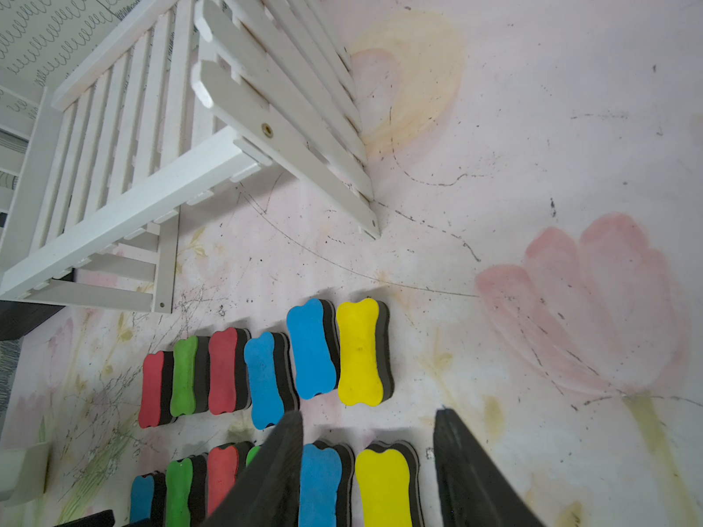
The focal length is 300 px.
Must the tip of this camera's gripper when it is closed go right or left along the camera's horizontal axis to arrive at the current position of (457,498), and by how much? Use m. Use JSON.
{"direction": "right", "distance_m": 0.023}

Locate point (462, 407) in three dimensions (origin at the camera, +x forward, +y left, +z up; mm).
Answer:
(198, -75, -91)

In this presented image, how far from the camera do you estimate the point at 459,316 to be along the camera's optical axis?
0.211 metres

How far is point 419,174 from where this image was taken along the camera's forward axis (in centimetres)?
25.1

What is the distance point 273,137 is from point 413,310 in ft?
0.496

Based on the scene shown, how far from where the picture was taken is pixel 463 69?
0.824 ft

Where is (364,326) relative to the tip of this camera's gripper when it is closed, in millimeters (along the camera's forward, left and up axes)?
(128, -5, 4)

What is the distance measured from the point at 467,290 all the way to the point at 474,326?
0.93 inches

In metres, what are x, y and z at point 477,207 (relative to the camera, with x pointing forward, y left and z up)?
(0.220, -0.097, 0.040)

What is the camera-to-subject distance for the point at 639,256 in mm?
167

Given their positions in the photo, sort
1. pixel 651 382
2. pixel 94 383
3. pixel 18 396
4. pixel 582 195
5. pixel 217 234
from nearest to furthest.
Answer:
pixel 651 382 → pixel 582 195 → pixel 217 234 → pixel 94 383 → pixel 18 396

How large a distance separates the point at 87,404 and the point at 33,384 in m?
0.193

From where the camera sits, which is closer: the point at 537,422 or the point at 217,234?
the point at 537,422

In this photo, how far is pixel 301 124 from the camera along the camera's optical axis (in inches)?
6.93

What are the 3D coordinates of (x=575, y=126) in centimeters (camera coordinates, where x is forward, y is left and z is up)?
(19.8, -15.8, 9.0)

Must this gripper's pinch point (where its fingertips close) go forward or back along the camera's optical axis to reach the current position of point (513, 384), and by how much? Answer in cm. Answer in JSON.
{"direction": "forward", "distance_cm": 8.9}

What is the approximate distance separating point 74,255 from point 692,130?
0.398 metres

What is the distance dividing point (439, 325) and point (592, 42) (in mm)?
223

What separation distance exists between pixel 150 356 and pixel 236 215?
0.177m

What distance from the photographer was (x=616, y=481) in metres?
0.153

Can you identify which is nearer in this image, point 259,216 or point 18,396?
point 259,216

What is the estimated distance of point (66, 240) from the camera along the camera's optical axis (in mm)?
210

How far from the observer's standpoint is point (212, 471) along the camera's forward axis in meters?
0.270

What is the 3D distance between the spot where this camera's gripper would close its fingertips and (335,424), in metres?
0.164

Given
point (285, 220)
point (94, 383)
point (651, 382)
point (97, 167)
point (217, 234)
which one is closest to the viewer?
point (651, 382)

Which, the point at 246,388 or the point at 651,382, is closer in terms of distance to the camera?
the point at 651,382

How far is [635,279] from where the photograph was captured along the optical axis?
0.166 metres
